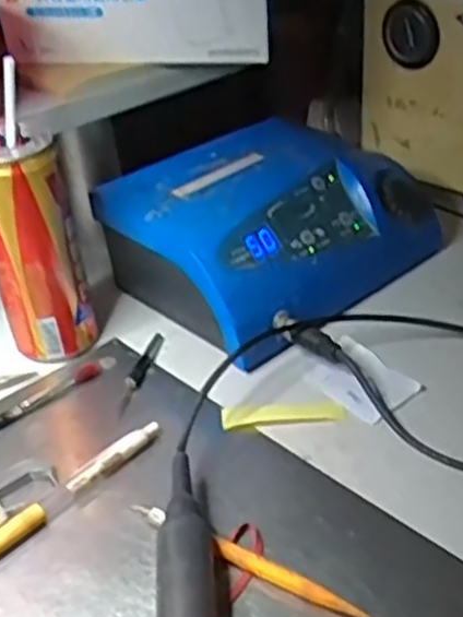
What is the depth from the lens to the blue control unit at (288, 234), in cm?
59.5
